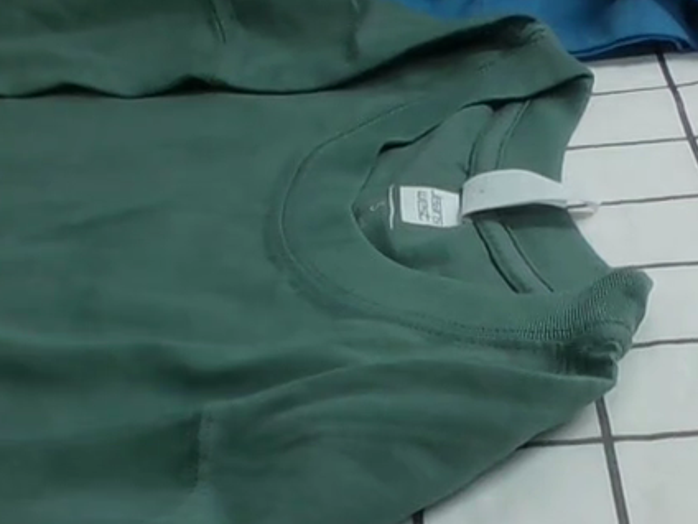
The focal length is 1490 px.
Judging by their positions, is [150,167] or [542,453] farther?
[150,167]

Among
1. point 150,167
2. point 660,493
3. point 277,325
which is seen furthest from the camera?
point 150,167

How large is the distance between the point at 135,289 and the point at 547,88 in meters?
0.185

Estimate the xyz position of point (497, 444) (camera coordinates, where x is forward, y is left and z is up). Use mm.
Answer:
(371, -37, -46)

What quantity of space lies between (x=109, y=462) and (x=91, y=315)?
0.257 feet

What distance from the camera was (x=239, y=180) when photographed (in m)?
0.525

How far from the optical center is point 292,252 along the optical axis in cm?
47.4

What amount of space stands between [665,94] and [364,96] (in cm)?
11.3

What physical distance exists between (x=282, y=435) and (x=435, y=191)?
15.6 cm

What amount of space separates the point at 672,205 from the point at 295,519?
192mm

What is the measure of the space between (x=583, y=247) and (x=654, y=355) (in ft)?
0.197

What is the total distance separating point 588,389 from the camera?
38.4 centimetres

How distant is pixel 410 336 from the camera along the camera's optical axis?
1.394 feet

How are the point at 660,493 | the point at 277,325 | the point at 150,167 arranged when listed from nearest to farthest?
1. the point at 660,493
2. the point at 277,325
3. the point at 150,167

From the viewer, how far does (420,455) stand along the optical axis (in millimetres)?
364

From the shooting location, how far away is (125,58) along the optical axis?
2.019ft

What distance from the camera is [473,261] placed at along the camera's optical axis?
18.21 inches

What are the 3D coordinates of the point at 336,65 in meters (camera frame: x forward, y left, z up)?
(0.594, 0.005, 0.078)

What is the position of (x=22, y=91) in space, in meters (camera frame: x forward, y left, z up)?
(0.604, 0.130, 0.068)

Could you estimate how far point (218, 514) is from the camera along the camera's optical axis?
1.191 feet

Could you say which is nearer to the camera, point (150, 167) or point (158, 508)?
point (158, 508)

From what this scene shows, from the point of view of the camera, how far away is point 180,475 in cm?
37.7
